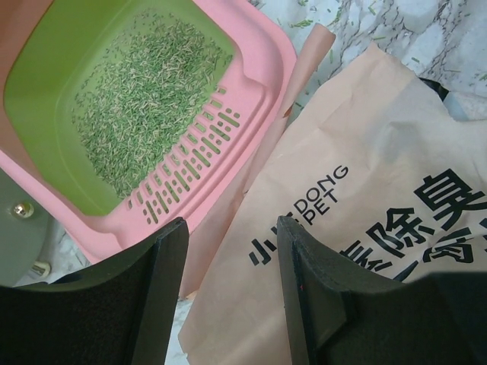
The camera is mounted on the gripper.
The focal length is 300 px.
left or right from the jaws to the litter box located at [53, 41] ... left
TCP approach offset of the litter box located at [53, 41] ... 327mm
